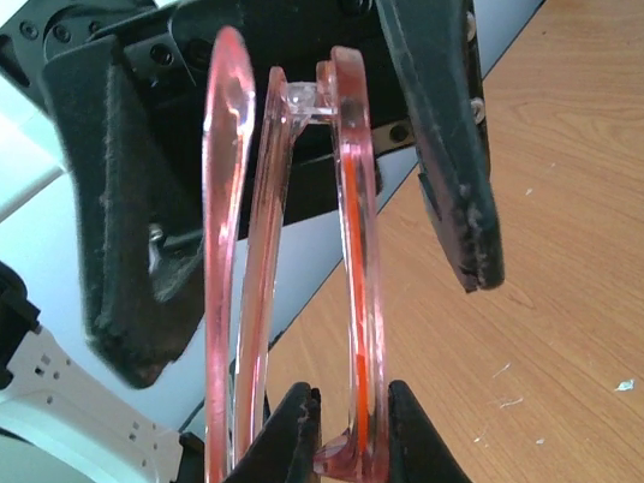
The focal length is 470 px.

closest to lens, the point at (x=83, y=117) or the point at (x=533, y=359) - The point at (x=83, y=117)
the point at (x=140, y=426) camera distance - 16.6 inches
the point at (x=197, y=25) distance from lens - 4.5 inches
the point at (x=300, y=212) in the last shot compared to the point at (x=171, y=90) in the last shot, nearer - The point at (x=171, y=90) in the last shot
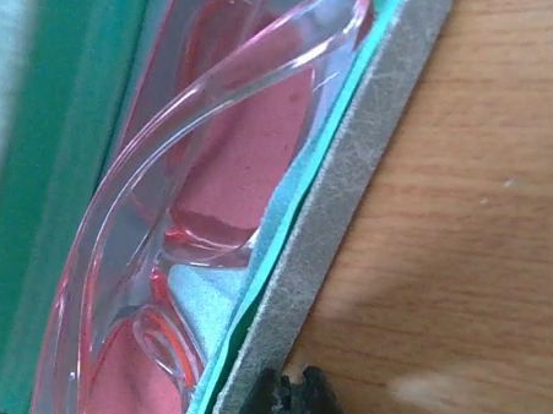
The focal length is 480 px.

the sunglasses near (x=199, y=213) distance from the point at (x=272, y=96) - 1.2 inches
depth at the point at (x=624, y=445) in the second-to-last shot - 11.3 inches
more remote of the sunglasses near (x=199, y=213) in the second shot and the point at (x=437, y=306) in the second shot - The sunglasses near (x=199, y=213) in the second shot
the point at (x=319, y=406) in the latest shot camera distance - 2.9 inches
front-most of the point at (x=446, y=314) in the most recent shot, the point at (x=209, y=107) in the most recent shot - The point at (x=446, y=314) in the most recent shot
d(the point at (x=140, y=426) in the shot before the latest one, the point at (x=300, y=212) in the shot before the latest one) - 14.1 inches
